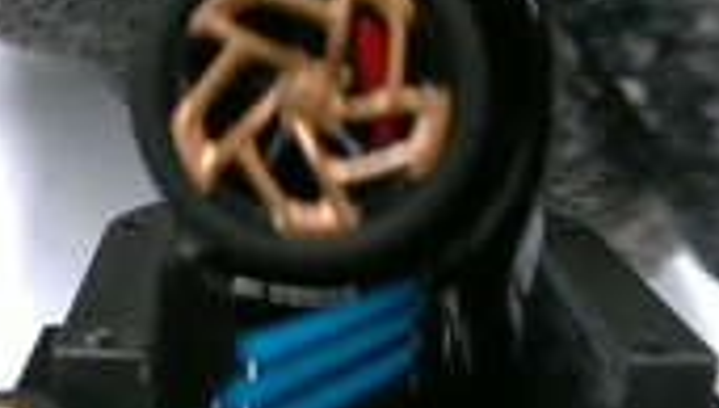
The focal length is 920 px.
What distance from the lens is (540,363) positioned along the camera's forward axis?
0.274ft

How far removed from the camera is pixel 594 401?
74mm

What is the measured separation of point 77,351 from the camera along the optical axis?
69mm

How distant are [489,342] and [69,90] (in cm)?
16.6

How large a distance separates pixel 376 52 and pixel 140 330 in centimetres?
2.9

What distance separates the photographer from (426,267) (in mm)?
73

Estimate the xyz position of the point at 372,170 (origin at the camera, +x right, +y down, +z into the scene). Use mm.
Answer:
(1, -3, 69)

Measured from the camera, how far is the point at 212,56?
0.07 m

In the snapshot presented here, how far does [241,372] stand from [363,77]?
2.4cm

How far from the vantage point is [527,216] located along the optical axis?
0.08m

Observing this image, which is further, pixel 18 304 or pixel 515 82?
pixel 18 304

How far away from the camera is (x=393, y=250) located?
0.229ft

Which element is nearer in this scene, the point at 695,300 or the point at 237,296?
the point at 237,296

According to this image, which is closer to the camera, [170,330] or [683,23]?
[170,330]

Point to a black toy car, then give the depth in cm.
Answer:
(338, 334), 7.1 cm

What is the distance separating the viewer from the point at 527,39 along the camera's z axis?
0.242ft

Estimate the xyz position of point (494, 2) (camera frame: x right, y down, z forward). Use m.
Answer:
(0.010, -0.016, 0.073)
